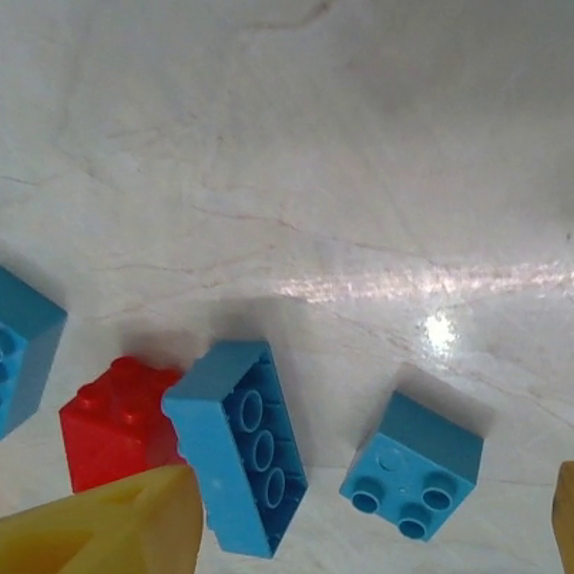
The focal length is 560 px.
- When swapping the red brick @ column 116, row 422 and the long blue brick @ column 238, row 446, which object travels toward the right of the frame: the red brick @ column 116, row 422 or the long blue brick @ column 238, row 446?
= the red brick
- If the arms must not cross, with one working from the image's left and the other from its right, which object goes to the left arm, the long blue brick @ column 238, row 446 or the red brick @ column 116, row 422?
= the red brick
